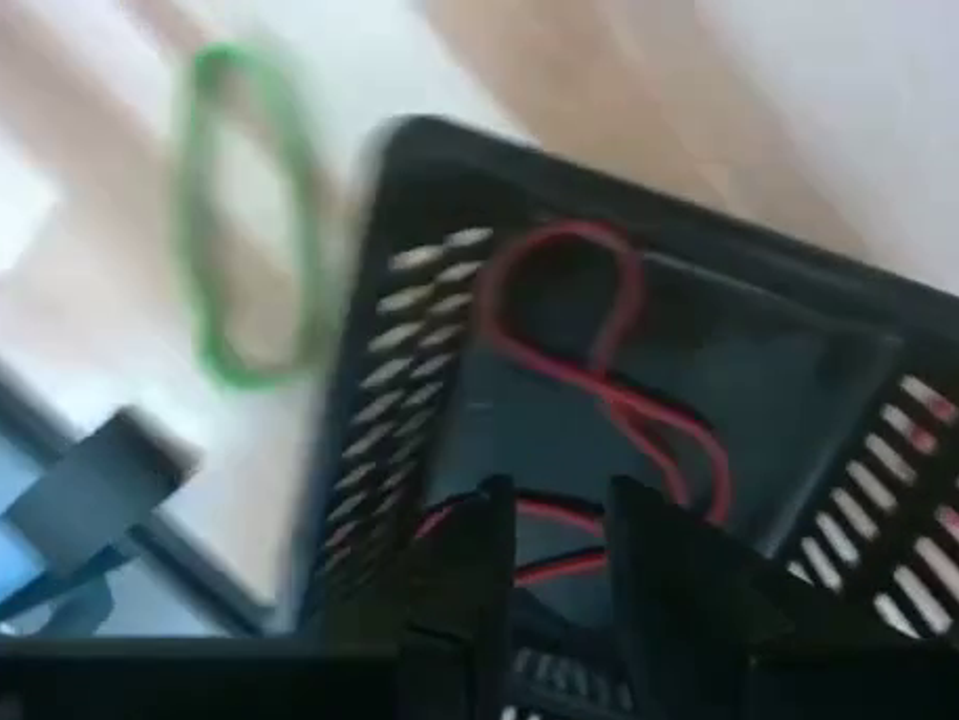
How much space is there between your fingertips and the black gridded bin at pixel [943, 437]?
0.073 m.
